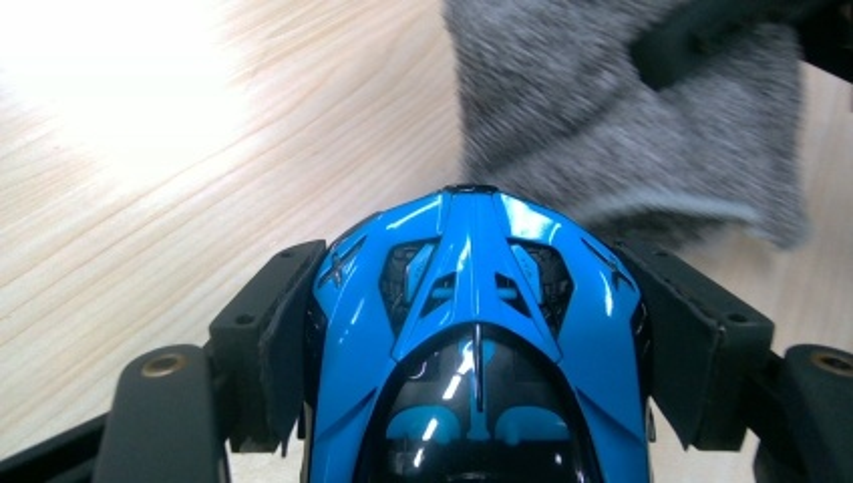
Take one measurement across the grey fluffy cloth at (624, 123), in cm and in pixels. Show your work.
True span ≈ 12.2 cm
Endpoints: (463, 123), (797, 123)
Span in pixels = 797 - 463 = 334 px
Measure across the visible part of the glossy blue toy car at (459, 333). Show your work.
True span ≈ 5.9 cm
Endpoints: (306, 333), (644, 333)
Span in pixels = 644 - 306 = 338 px
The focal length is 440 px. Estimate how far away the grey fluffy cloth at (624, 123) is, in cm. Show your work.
Distance from the camera = focal length · true span / span in pixels = 440 · 12.2 / 334 = 16.1 cm
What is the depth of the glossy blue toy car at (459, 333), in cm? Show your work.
Distance from the camera = focal length · true span / span in pixels = 440 · 5.9 / 338 = 7.7 cm
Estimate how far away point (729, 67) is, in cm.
15.0
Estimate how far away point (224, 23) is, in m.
0.269
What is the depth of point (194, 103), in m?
0.230
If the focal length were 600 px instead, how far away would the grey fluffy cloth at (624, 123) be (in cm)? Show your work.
Distance from the camera = focal length · true span / span in pixels = 600 · 12.2 / 334 = 21.9 cm
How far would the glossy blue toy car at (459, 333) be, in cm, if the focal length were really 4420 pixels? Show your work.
Distance from the camera = focal length · true span / span in pixels = 4420 · 5.9 / 338 = 77.2 cm
